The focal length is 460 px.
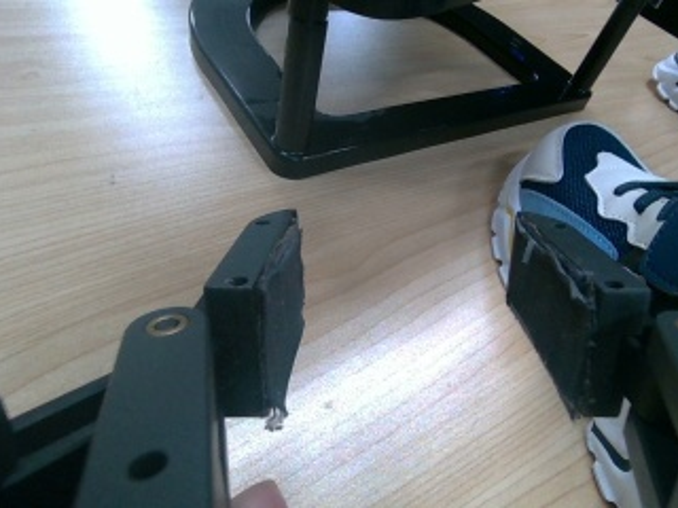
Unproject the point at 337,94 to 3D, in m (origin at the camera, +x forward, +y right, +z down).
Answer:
(0.289, 0.000, -0.100)

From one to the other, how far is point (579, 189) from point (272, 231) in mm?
155

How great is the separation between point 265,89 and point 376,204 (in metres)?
0.091

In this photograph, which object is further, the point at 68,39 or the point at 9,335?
the point at 68,39

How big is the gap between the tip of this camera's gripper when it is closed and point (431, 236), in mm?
119

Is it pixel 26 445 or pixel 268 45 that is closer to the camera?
pixel 26 445

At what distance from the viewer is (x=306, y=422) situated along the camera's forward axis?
15.8 centimetres

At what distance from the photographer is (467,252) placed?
0.222 m

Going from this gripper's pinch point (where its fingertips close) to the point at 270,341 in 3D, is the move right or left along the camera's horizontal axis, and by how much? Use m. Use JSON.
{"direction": "left", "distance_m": 0.031}

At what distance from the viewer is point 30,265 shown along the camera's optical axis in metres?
0.179

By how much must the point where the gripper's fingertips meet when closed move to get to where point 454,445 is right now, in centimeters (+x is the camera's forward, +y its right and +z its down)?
(5.1, 2.2, 6.7)

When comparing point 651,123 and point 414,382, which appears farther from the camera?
point 651,123

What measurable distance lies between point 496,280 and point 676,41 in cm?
49.7

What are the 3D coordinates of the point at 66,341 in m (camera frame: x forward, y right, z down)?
(0.163, -0.092, 0.030)

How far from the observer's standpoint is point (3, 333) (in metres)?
0.161

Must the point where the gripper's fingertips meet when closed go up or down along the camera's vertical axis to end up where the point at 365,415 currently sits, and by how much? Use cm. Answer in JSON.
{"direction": "down", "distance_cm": 5.6}

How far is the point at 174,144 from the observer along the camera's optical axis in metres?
0.234

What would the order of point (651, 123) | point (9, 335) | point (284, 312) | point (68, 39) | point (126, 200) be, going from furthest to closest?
point (651, 123) > point (68, 39) > point (126, 200) > point (9, 335) > point (284, 312)

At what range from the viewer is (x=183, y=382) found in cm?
6.3

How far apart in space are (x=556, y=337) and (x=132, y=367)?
74mm

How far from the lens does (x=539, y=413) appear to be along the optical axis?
0.174m

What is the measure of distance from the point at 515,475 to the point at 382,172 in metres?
0.158

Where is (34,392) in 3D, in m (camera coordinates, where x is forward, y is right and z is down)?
(0.151, -0.094, 0.043)

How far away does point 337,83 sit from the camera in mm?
297

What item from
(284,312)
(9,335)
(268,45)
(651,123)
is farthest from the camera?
(651,123)

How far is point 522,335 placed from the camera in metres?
0.196
